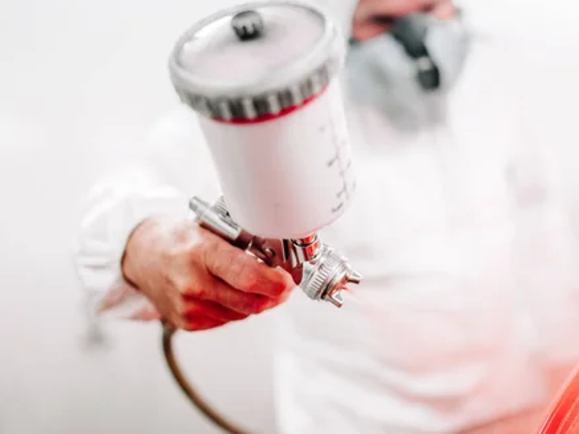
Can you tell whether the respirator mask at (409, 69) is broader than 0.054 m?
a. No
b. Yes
b
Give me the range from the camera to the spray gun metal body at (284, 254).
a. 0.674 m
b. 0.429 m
a
